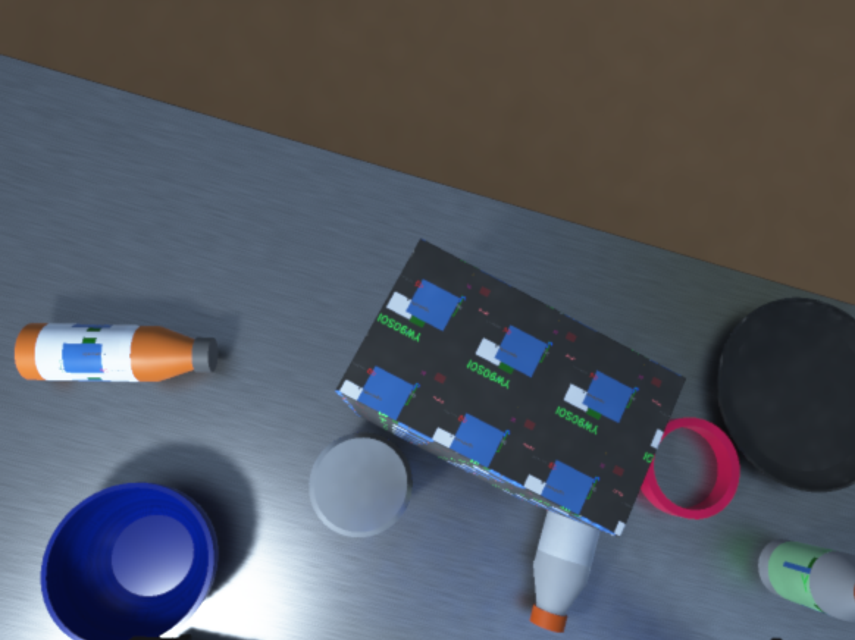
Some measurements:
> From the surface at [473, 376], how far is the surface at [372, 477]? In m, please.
~0.150 m
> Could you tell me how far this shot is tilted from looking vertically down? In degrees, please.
~13 degrees
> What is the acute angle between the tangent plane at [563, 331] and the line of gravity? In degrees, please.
~90 degrees
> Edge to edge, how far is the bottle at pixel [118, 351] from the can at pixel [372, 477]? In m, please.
~0.123 m
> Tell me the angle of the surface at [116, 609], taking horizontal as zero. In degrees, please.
~46 degrees
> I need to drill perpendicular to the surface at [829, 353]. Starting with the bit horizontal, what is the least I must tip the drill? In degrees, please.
~90 degrees
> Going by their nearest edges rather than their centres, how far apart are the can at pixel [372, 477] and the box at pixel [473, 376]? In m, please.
~0.008 m
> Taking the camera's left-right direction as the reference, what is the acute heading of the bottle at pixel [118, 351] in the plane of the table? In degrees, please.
~1 degree
